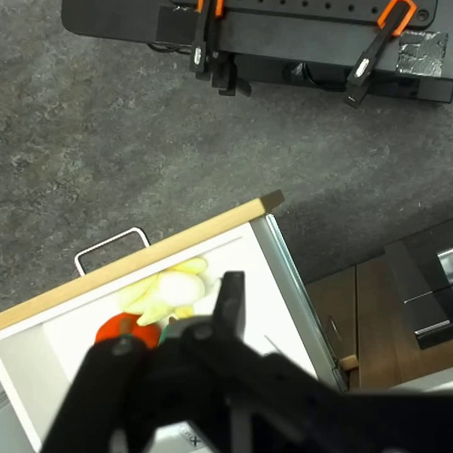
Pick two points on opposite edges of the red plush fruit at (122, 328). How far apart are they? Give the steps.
Real size ≈ 8.2 cm
Endpoints: (101, 326), (160, 333)
Apparent size = √((160 - 101)² + (333 - 326)²) = 59 px
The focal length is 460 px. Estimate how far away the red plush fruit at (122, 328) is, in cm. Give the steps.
Depth = focal length × real size / apparent size = 460 × 8.2 / 59 = 63.9 cm
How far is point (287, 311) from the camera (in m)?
0.523
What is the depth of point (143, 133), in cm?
137.3
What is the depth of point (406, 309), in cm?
65.6
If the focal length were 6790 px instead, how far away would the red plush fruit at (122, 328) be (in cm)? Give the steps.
Depth = focal length × real size / apparent size = 6790 × 8.2 / 59 = 943.7 cm
